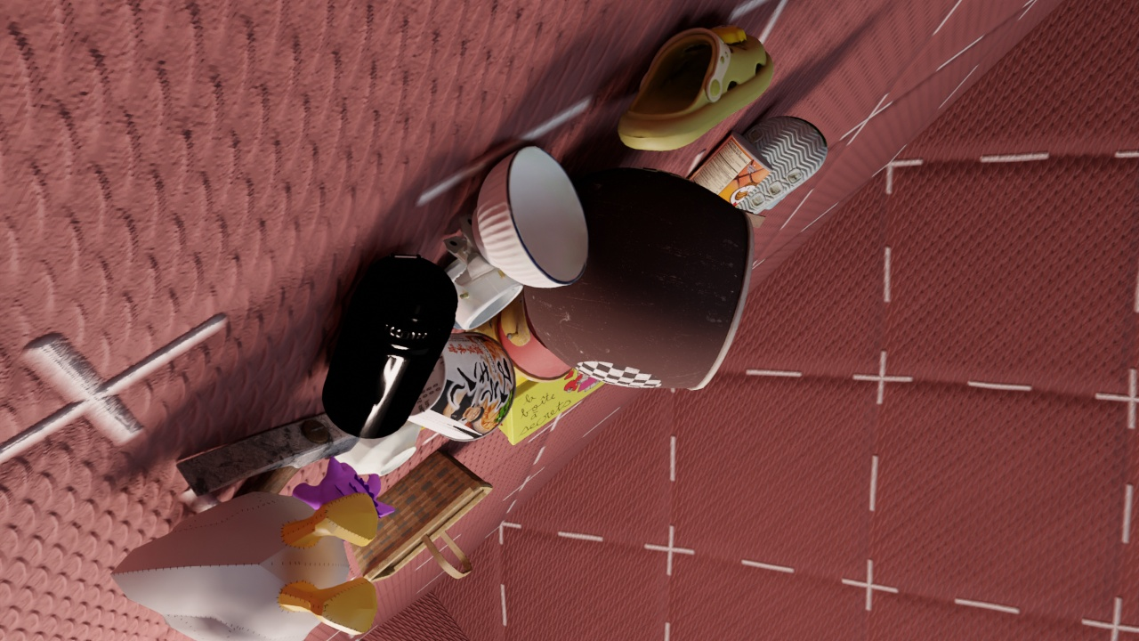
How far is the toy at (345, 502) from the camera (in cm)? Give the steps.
Edge pixels: (282, 536), (394, 508)
True size across the view ≈ 12.3 cm
Apparent size = √((394 - 282)² + (536 - 508)²) = 115 px
Focal length ≈ 820 px
Distance = focal length × true size / apparent size = 820 × 12.3 / 115 = 87.7 cm
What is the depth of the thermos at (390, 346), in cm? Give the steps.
Edge pixels: (427, 259), (345, 432)
True size across the view ≈ 16.5 cm
Apparent size = √((427 - 345)² + (432 - 259)²) = 191 px
Distance = focal length × true size / apparent size = 820 × 16.5 / 191 = 70.8 cm
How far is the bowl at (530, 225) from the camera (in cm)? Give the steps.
Edge pixels: (531, 145), (531, 287)
True size across the view ≈ 11.9 cm
Apparent size = 287 - 145 = 142 px
Distance = focal length × true size / apparent size = 820 × 11.9 / 142 = 68.7 cm
